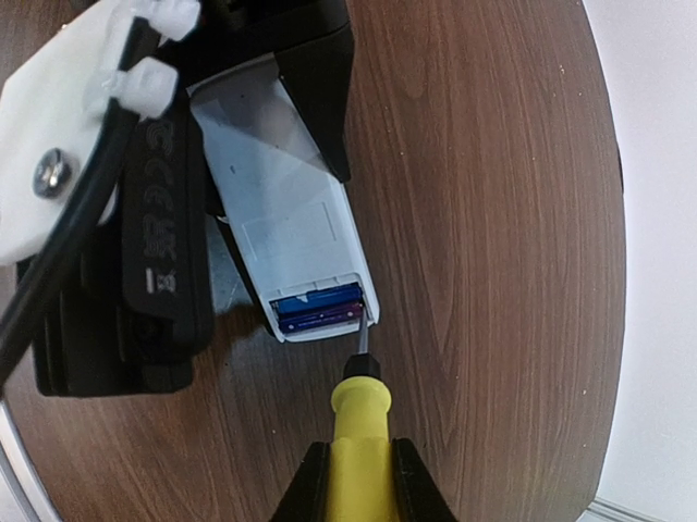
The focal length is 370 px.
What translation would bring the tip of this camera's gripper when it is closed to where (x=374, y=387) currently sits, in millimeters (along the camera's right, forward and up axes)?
(4, 15, 16)

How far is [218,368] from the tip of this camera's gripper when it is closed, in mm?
109

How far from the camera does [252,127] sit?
0.14m

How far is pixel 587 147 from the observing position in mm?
383

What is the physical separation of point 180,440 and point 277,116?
166mm

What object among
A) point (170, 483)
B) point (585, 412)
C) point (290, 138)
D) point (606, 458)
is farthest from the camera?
point (606, 458)

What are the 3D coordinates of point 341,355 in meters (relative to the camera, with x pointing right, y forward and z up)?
(-0.007, 0.212, -0.056)

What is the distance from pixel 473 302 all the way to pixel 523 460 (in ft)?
0.72

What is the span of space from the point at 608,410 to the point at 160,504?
63.5 centimetres

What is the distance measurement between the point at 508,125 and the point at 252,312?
259 mm

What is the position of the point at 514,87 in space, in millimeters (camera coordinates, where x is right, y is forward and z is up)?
(150, 297, 160)

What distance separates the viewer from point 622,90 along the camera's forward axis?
0.43 m

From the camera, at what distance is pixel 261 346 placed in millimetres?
187

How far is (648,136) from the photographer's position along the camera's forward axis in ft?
1.38

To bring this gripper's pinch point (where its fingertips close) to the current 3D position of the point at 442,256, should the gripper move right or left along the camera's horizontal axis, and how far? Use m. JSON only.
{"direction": "right", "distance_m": 0.060}

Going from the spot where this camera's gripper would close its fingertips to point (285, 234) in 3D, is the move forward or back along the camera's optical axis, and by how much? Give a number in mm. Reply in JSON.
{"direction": "forward", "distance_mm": 64}

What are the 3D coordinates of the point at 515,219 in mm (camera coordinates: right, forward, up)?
(139, 296, 34)

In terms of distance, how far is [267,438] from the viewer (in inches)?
7.44

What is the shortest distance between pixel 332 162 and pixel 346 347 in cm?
11.9

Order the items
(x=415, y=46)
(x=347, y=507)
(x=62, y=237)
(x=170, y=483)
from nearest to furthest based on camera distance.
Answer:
(x=62, y=237) < (x=347, y=507) < (x=170, y=483) < (x=415, y=46)

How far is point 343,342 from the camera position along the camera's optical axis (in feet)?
0.70

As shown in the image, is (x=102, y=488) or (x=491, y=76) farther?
(x=491, y=76)

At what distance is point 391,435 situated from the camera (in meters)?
0.23

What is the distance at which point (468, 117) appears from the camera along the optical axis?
0.863 ft

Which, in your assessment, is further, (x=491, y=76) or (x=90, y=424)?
(x=491, y=76)

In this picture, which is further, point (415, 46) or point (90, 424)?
point (415, 46)

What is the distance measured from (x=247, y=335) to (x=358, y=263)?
0.07m
